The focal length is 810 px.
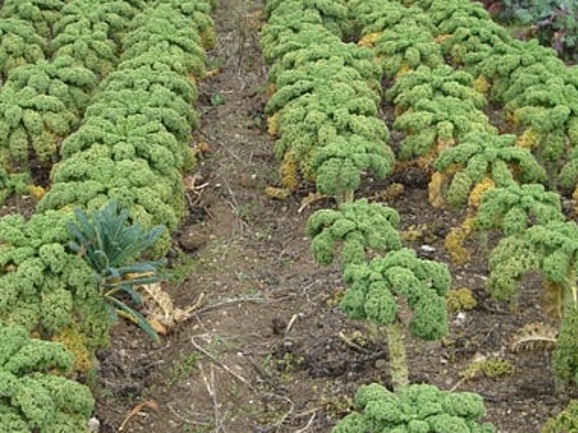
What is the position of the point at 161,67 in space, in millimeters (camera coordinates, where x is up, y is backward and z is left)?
(1377, -7417, 1173)

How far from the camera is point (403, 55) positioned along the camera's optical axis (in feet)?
26.5

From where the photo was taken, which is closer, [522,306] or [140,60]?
[522,306]

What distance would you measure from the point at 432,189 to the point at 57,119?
291cm

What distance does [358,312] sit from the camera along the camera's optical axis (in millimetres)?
3993

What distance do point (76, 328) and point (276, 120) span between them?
3.29 meters

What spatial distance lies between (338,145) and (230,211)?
55.8 inches

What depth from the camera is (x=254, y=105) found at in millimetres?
8996

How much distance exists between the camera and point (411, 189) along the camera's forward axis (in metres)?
6.93

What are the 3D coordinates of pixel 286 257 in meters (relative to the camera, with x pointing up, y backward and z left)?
(-0.31, -6.15, 0.02)

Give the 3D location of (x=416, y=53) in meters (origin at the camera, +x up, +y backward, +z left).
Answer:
(1.57, -7.81, -1.22)

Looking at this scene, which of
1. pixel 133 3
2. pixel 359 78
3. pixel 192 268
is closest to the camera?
pixel 192 268

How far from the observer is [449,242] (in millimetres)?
5417

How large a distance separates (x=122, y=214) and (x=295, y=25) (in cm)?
494

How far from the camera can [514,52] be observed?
7524mm

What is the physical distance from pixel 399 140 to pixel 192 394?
12.4ft

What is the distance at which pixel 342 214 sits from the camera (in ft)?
15.5

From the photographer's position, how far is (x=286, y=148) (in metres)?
6.60

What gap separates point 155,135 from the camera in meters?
6.01

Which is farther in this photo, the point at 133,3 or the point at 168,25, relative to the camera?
the point at 133,3

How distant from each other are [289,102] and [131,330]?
108 inches

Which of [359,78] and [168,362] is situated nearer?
[168,362]

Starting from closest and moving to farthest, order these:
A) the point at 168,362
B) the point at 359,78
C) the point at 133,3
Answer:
the point at 168,362 < the point at 359,78 < the point at 133,3
